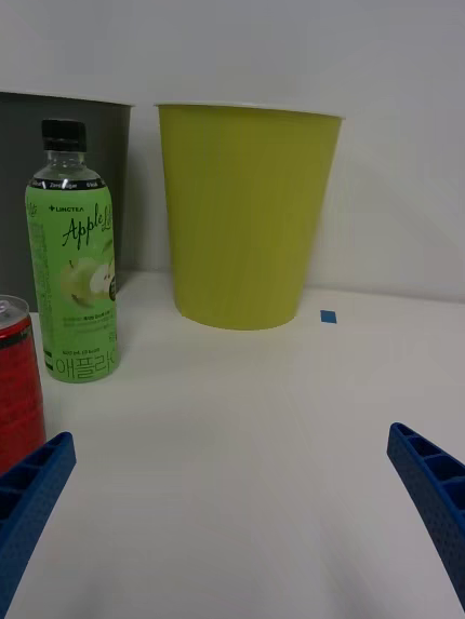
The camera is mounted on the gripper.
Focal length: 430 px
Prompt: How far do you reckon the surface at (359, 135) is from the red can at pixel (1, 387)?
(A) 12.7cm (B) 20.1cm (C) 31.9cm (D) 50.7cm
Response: (D)

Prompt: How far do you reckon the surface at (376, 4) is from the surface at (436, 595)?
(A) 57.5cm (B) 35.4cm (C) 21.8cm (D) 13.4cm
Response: (A)

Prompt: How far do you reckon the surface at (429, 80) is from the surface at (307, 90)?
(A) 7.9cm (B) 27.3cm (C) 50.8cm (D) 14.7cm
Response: (D)

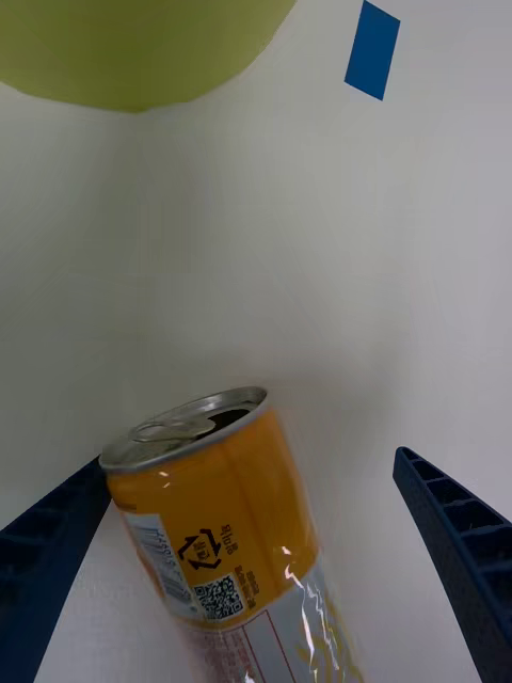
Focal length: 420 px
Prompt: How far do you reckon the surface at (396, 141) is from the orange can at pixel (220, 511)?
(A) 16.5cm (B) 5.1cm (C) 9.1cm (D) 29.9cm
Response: (A)

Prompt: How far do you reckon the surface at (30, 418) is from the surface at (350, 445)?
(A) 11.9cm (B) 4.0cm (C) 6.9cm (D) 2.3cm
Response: (A)

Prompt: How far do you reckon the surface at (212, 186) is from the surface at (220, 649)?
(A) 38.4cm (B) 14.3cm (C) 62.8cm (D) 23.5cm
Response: (B)

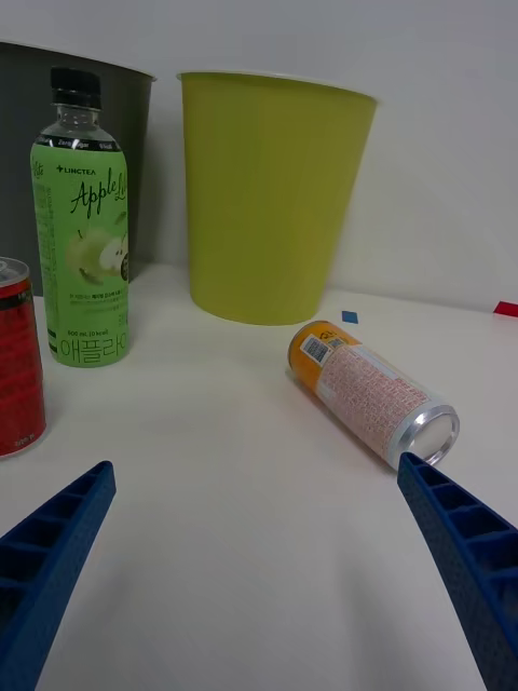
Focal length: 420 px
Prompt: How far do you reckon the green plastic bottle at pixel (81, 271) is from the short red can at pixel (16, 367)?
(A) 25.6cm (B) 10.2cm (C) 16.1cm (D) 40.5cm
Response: (B)

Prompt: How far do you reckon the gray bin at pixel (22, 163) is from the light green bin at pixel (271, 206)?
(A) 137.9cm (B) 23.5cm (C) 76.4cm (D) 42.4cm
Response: (B)

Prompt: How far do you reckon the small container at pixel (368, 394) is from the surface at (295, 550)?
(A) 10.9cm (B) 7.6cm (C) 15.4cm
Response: (A)

